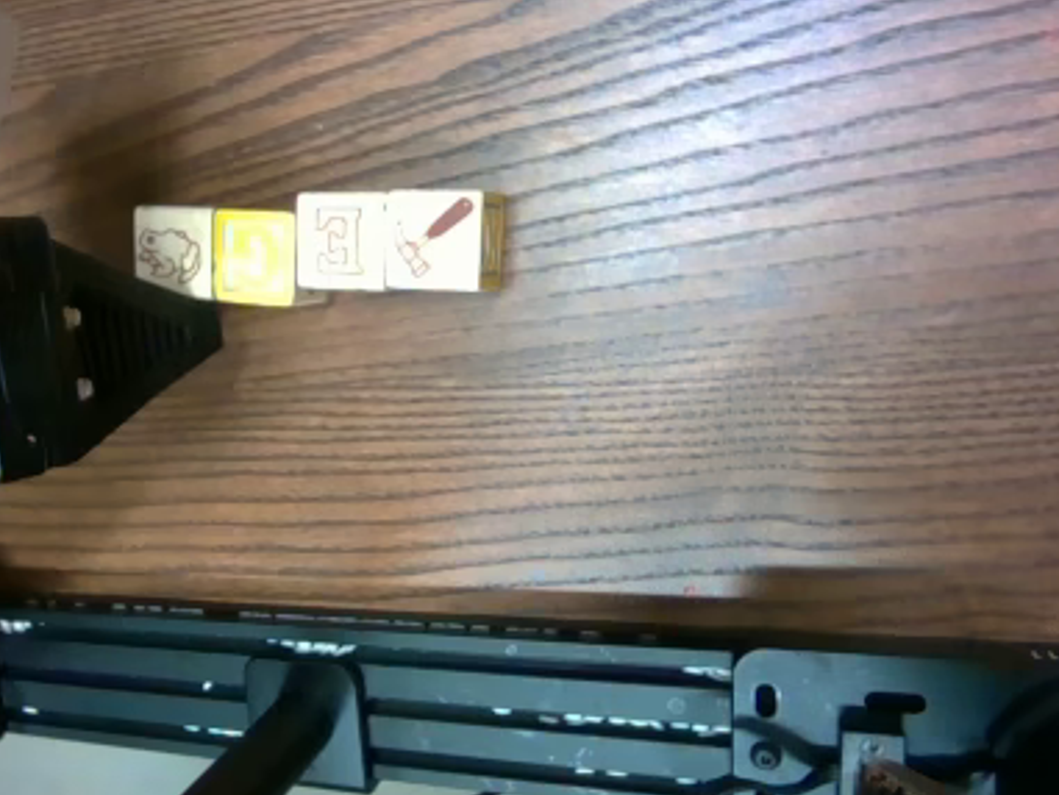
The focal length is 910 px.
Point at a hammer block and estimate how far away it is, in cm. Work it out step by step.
Pixel: (446, 220)
Endpoints: (444, 190), (444, 290)
Apparent span = 290 - 190 = 100 px
Real span ≈ 3.0 cm
Depth = focal length * real span / apparent span = 910 * 3.0 / 100 = 27.3 cm
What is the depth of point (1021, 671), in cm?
24.1
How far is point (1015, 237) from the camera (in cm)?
24.9
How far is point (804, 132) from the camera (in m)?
0.26
